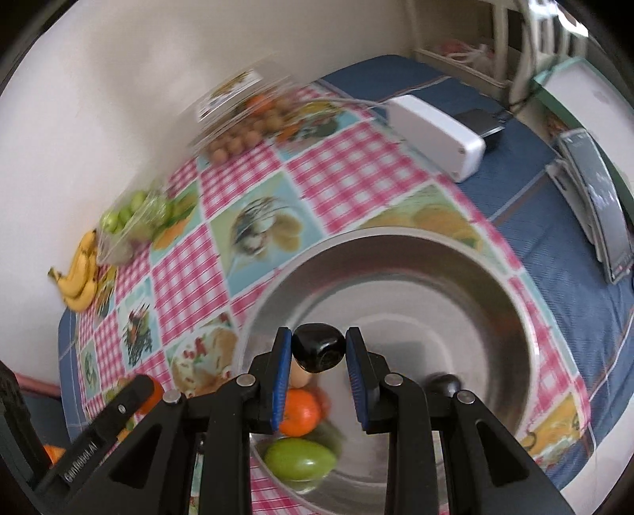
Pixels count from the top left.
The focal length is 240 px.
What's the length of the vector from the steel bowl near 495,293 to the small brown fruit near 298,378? About 16.4 cm.
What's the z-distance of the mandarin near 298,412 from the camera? 15.7 cm, roughly.
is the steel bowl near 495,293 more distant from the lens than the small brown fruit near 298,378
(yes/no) no
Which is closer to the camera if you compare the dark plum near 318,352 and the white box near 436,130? The dark plum, it seems.
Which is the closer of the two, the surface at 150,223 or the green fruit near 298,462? Closer: the green fruit near 298,462
